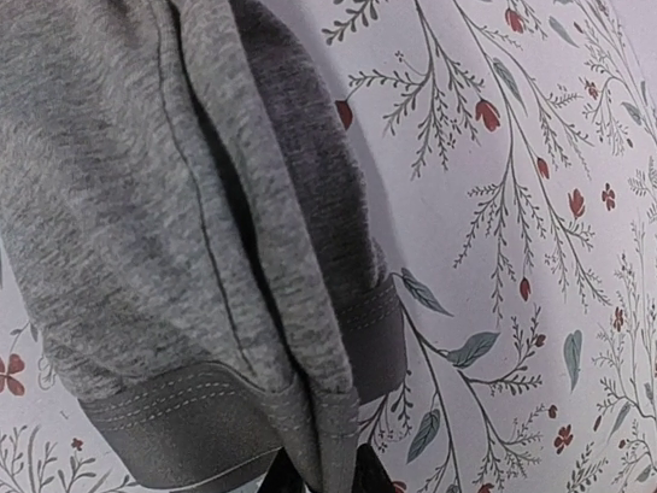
### quick q: the point at 396,383 under 25 cm from the cam? (Y/N)
Y.

### quick q: the point at 598,175 under 37 cm from the cam? (Y/N)
Y.

### quick q: the point at 603,209 under 9.1 cm from the cam? (Y/N)
N.

### quick q: the point at 273,485 under 4 cm from the cam? (Y/N)
N.

